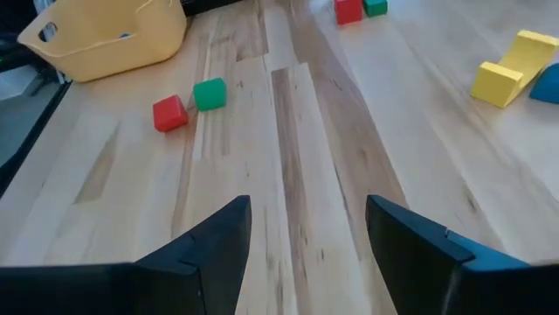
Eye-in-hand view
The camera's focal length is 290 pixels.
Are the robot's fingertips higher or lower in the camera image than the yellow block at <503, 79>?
Lower
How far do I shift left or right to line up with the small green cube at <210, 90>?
9.2 cm left
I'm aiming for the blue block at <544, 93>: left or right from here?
Right
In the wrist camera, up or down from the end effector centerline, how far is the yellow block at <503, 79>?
3.6 cm up
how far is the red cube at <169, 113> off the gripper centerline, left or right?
13.2 cm left
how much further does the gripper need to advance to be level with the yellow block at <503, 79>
12.8 cm
